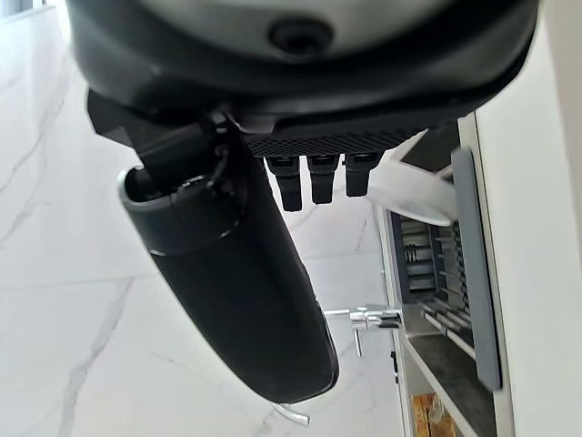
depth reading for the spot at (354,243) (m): 0.650
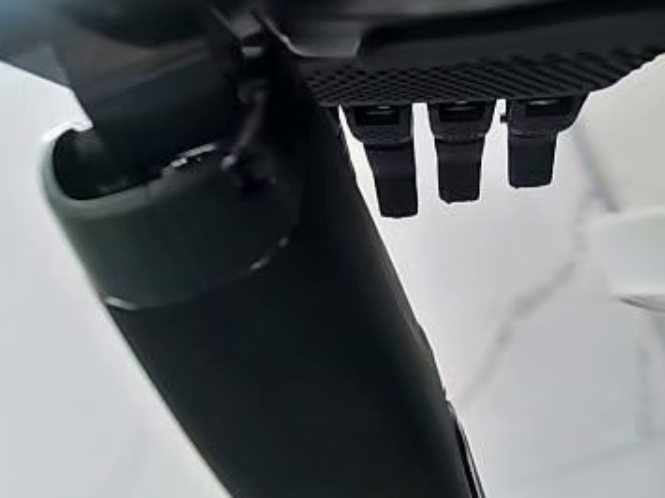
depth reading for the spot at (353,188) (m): 0.067
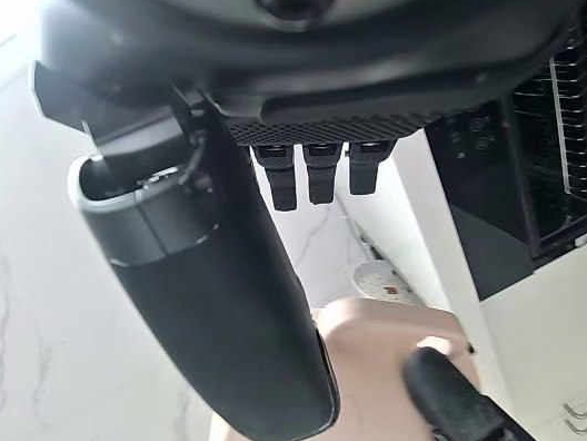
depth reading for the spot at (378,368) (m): 0.150
